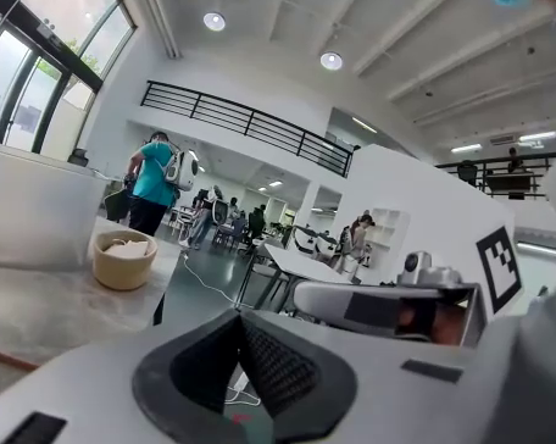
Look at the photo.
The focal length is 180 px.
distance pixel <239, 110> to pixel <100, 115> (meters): 3.5
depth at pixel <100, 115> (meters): 2.4
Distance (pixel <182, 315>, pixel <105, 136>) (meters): 4.5
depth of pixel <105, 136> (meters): 2.8
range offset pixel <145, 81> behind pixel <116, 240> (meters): 3.0
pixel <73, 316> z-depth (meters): 0.2
